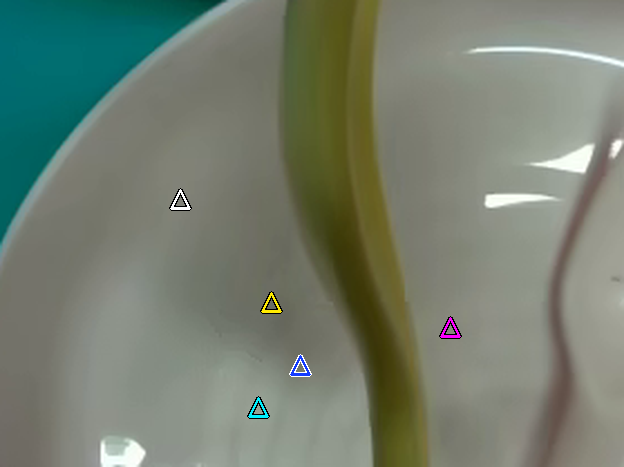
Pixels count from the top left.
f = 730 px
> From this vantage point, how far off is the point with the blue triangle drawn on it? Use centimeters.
It's 13.3 centimetres away.
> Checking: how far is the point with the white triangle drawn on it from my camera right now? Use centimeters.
Close to 12.8 centimetres.
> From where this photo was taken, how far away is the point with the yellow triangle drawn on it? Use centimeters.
About 13.3 centimetres.
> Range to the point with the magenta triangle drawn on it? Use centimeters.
It's 13.0 centimetres away.
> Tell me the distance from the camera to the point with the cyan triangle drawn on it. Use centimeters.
About 13.5 centimetres.
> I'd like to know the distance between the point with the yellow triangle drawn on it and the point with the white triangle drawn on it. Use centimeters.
Approximately 2.4 centimetres.
